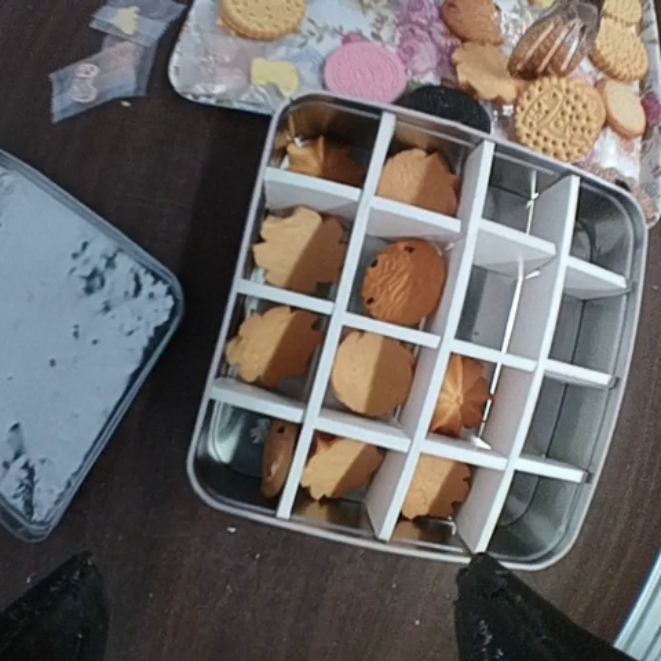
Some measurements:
> Give me the in-plane correction for aiming the gripper at the golden cookie at pixel (404, 282). [centimeters] Roughly is fine. Write numbers in words.
six centimetres right, then three centimetres up
> Give me the in-plane correction for aiming the gripper at the pink cookie at pixel (364, 69). [centimeters] Roughly is fine. Write numbers in words.
four centimetres right, then thirteen centimetres up
> Give me the in-plane correction for aiming the gripper at the floral tray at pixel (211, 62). [centimeters] Roughly is fine. Write numbers in words.
four centimetres left, then fourteen centimetres up
> In the approach direction, what's the distance between the fingertips and the pink cookie at pixel (364, 69), in centimeters? Roughly is fine. Write numbers in words.
twenty centimetres
